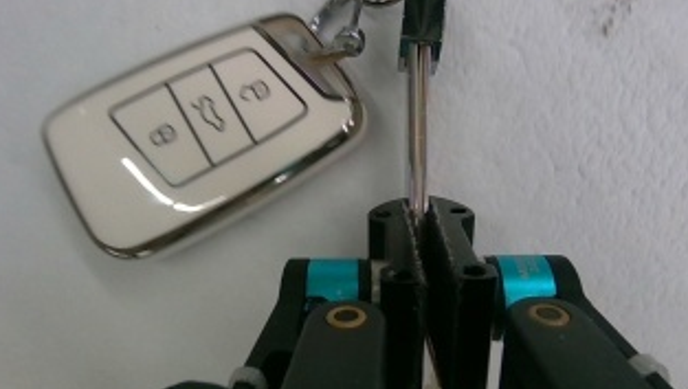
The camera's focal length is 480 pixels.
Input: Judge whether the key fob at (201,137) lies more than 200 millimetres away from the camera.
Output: no
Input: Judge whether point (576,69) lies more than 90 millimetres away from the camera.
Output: yes
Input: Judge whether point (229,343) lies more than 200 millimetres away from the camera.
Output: no
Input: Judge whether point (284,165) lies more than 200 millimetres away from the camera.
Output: no
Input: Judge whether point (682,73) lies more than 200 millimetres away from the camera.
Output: no
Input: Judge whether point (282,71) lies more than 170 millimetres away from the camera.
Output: no
